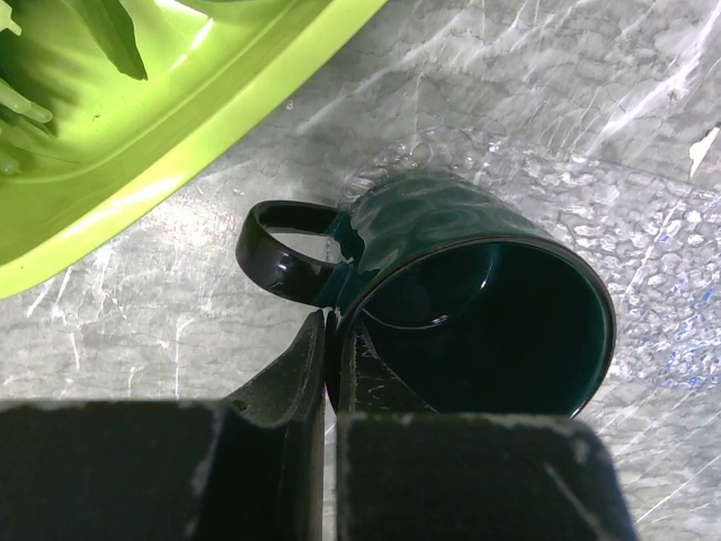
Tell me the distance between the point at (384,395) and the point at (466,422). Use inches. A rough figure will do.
My estimate is 2 inches.
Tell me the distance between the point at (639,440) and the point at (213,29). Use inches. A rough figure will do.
My estimate is 14 inches.
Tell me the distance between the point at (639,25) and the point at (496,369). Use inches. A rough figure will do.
My estimate is 6 inches.
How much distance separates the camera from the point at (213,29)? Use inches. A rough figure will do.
6 inches or so.
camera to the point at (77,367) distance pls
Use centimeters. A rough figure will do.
Roughly 22 centimeters from the viewpoint.
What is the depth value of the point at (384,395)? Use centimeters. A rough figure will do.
The depth is 8 centimeters.
